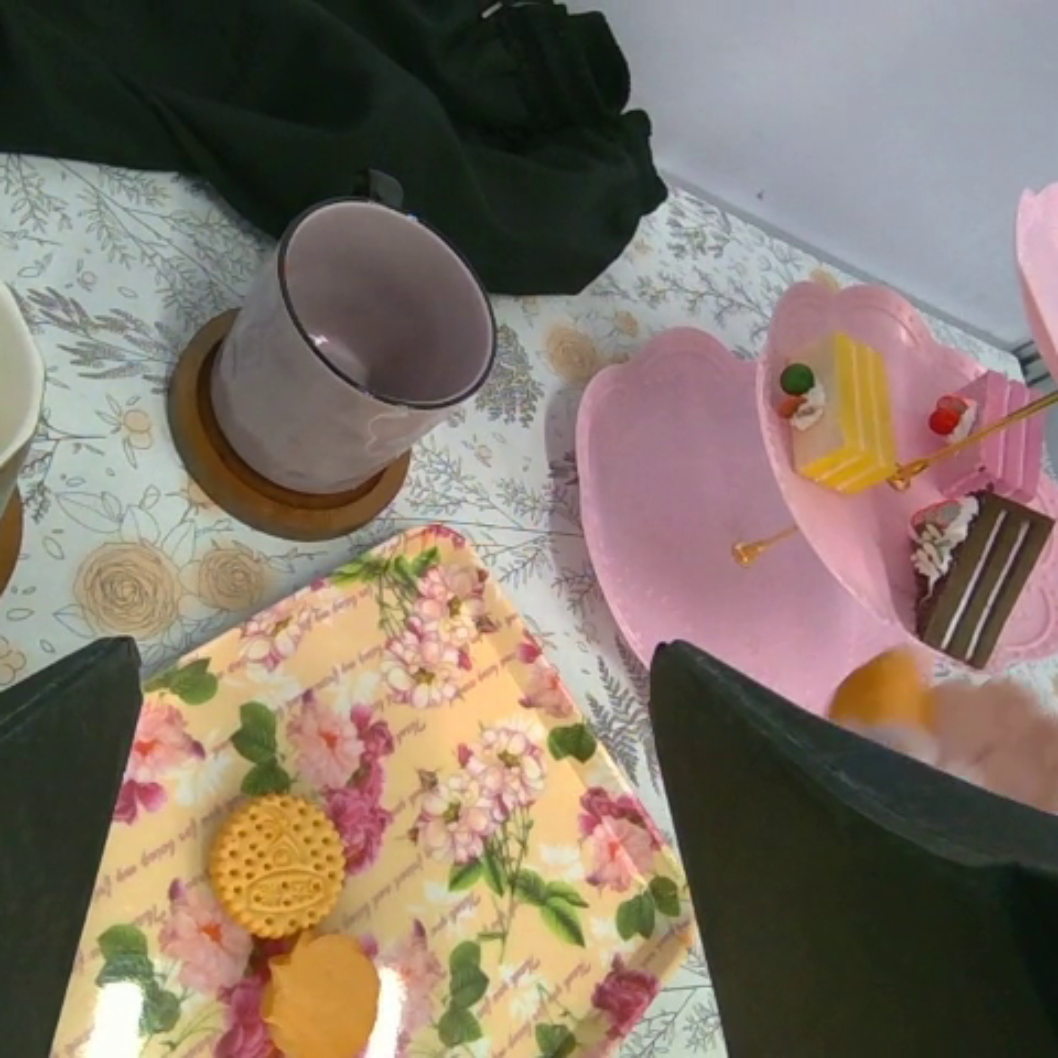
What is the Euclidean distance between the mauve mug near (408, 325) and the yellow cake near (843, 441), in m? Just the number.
0.19
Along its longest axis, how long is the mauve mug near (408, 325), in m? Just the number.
0.11
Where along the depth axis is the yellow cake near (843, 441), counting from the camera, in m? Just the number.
0.40
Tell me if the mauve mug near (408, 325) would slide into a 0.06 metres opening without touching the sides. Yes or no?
no
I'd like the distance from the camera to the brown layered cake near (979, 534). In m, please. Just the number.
0.39
